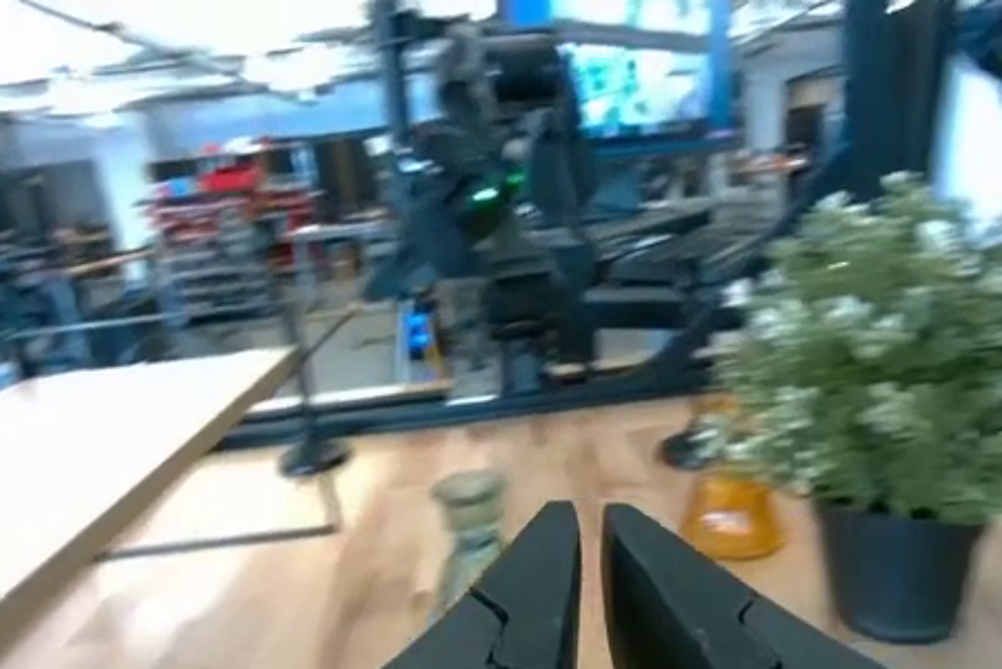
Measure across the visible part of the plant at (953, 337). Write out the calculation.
Actual size ~ 12.7 cm
Edge pixels: (904, 515), (984, 228)
Apparent size = sqrt((984 - 904)**2 + (515 - 228)**2) = 298 px
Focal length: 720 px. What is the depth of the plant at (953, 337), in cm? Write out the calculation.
Distance from the camera = focal length * actual size / apparent size = 720 * 12.7 / 298 = 30.7 cm
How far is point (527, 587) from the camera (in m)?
0.077
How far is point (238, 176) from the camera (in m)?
3.483
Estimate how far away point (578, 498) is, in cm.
60.9
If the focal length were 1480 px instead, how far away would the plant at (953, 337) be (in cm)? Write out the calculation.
Distance from the camera = focal length * actual size / apparent size = 1480 * 12.7 / 298 = 63.1 cm
